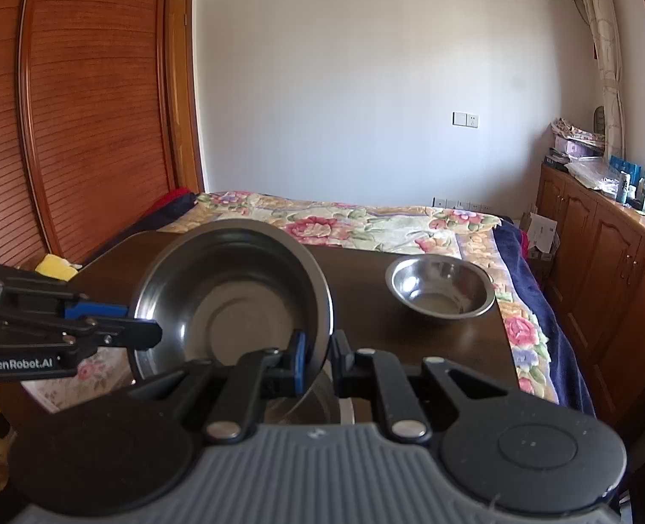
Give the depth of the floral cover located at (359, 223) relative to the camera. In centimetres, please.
Estimated at 125.6 cm.

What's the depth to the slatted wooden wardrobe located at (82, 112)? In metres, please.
Around 0.747 m.

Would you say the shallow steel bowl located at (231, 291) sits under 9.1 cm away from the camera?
no

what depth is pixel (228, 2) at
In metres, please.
Estimated at 1.601 m.

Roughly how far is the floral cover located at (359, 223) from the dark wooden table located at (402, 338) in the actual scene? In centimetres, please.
Just about 97.3 cm.

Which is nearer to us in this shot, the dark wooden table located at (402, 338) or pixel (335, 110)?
The dark wooden table located at (402, 338) is the nearer one.

